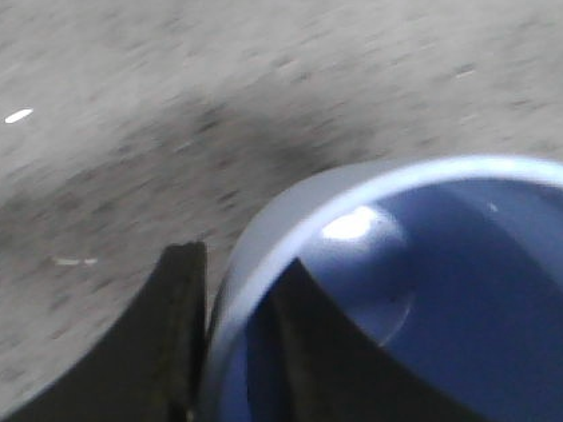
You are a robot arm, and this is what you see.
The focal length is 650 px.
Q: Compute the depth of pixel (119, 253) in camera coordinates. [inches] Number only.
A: 8
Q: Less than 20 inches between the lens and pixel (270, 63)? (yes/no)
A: Yes
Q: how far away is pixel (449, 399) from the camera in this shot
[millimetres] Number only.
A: 75
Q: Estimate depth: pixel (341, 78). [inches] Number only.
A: 9
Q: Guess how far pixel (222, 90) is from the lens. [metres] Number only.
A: 0.21
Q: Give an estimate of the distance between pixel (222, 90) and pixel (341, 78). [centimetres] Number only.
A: 4
